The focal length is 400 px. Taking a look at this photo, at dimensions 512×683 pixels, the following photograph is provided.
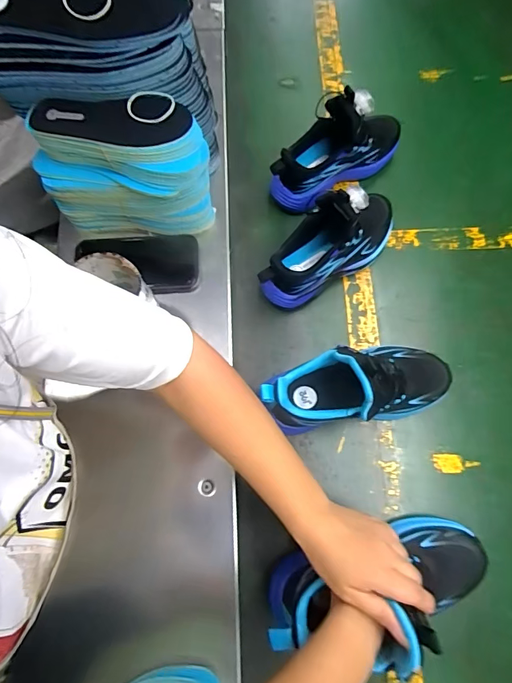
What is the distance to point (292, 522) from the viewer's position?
351 millimetres

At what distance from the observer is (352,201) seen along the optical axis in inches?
17.84

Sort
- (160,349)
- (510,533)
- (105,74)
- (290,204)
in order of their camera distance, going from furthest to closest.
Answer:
(290,204)
(510,533)
(105,74)
(160,349)

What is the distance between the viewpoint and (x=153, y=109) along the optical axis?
0.442 meters

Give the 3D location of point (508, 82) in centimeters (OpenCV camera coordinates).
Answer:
(40.9, -41.8, 65.0)

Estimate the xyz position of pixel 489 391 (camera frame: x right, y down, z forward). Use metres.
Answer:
(0.297, 0.063, 0.512)

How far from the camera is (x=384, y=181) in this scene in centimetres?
61.5

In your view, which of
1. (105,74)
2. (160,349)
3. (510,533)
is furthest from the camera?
(510,533)

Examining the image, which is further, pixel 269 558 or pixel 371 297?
pixel 371 297

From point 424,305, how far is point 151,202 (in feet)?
1.258

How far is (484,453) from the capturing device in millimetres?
493

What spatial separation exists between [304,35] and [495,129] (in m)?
0.352

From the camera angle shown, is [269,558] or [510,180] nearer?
[269,558]

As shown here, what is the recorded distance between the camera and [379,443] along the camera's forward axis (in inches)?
19.54

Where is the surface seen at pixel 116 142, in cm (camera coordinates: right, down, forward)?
(-15.0, -21.3, 43.0)

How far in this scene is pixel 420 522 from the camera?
44.6cm

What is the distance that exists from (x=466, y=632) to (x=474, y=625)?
11mm

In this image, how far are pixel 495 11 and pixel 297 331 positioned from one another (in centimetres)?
67.7

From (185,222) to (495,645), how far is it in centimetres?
60.6

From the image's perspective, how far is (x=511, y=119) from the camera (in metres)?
0.626

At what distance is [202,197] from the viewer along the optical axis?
517 mm

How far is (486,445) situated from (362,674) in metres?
0.304
